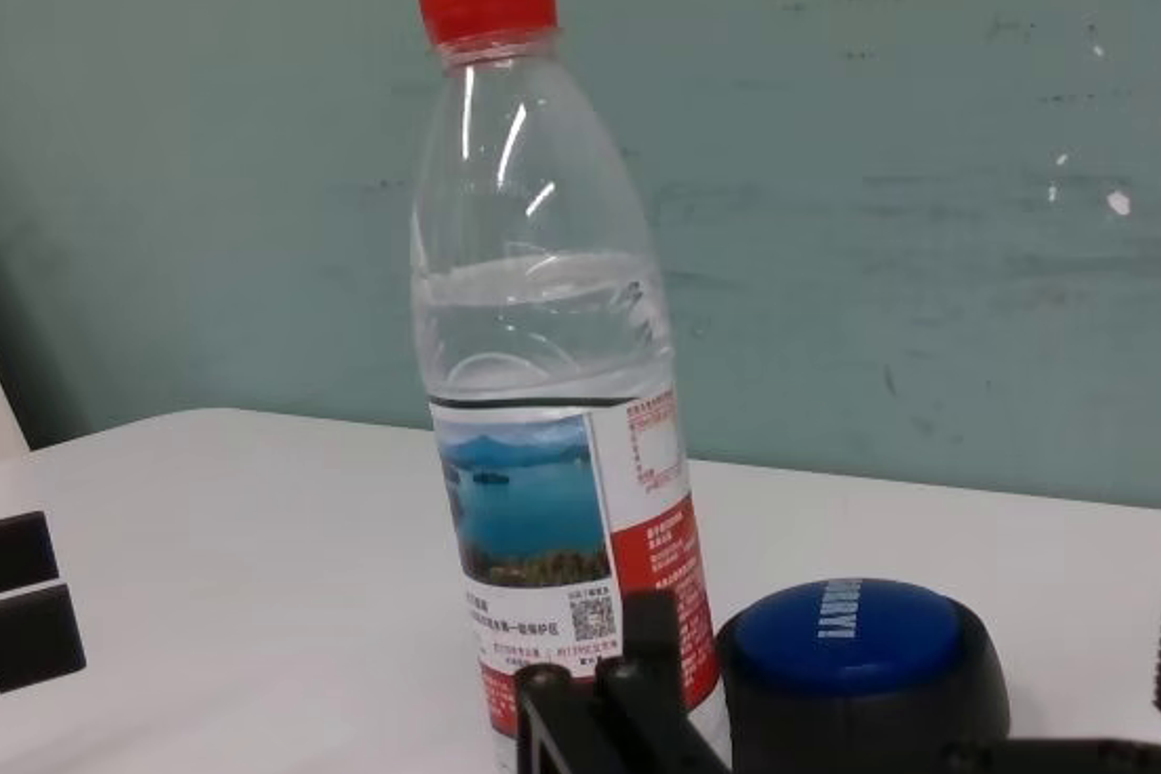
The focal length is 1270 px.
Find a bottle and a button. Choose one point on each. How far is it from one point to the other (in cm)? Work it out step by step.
Bottle: pixel (543, 341), depth ~ 29.4 cm
Button: pixel (838, 636), depth ~ 35.8 cm
Gap in the image plane ~ 11.1 cm
Depth gap = 35.8 - 29.4 = 6.4 cm
Straight-line distance = sqrt(gap in the image plane**2 + depth gap**2) = sqrt(11.1**2 + 6.4**2) = 12.8 cm
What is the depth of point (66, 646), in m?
0.27
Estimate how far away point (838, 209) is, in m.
0.58
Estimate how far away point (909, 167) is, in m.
0.55
